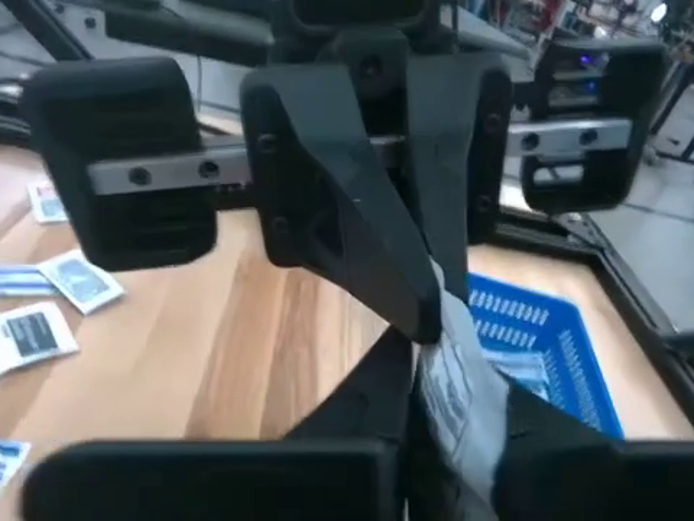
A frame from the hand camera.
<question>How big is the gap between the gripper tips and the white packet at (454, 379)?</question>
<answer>3.2cm</answer>
